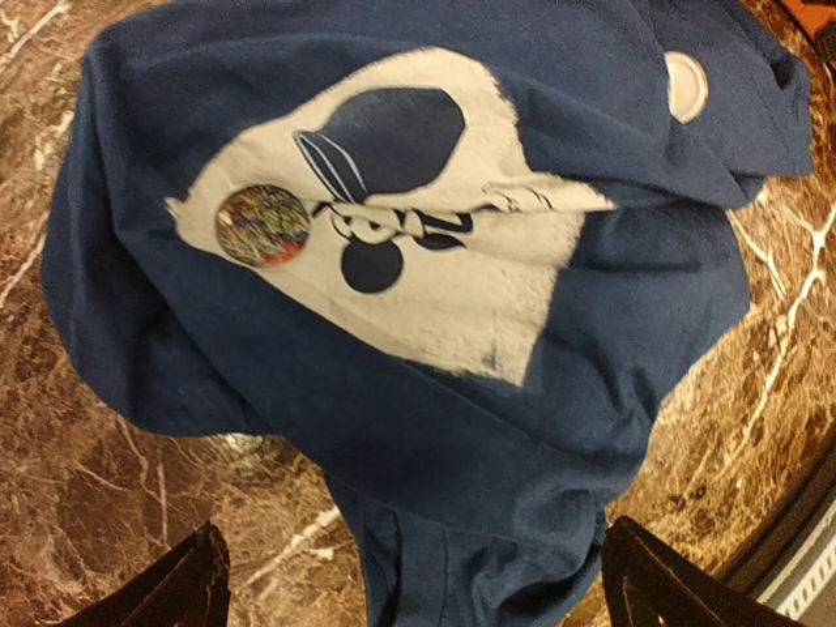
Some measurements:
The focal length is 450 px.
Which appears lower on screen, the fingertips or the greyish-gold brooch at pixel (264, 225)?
the fingertips

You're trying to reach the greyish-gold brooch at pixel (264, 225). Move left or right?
left

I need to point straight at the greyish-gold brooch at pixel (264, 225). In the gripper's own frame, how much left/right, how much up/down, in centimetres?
left by 6.7 and up by 4.6

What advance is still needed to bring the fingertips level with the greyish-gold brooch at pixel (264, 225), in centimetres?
12.7

